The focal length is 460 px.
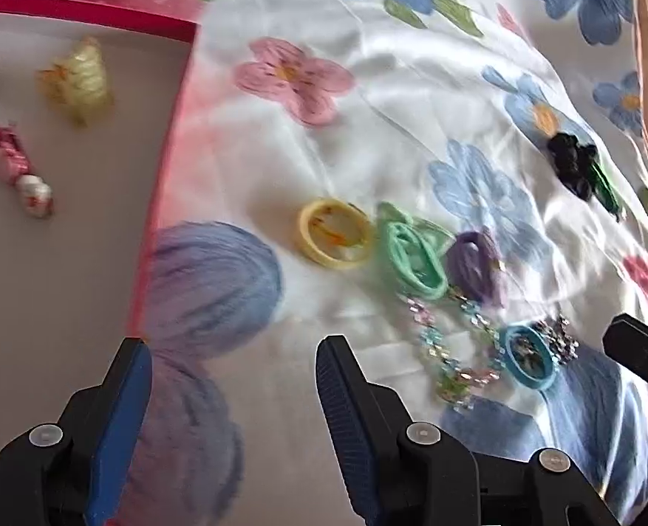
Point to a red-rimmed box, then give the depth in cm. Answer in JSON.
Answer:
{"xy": [169, 142], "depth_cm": 17.8}

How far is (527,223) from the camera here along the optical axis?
1.038ft

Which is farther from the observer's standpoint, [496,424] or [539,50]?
[539,50]

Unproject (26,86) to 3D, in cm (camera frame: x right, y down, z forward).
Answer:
(-15.5, -9.4, 19.2)

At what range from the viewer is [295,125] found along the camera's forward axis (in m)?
0.257

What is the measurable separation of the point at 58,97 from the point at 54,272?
0.318 feet

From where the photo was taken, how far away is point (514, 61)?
476 mm

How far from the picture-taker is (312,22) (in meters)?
0.312

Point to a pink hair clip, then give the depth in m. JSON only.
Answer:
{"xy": [20, 171], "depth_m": 0.158}

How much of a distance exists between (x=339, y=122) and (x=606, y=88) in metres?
0.628

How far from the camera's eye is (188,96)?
235 mm

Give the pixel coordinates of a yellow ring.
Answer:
[334,234]

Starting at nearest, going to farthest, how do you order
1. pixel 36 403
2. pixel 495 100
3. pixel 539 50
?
pixel 36 403 → pixel 495 100 → pixel 539 50

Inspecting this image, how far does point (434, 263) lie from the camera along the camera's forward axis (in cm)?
23.1

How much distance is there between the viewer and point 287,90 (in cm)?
27.1

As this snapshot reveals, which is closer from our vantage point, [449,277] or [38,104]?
[38,104]

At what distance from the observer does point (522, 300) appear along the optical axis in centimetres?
26.6

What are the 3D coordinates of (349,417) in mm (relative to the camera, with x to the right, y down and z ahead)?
(6, 32, 92)

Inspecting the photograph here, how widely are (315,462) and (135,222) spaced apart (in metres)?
0.124

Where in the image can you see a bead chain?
(448, 355)

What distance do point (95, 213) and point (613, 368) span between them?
0.322 meters
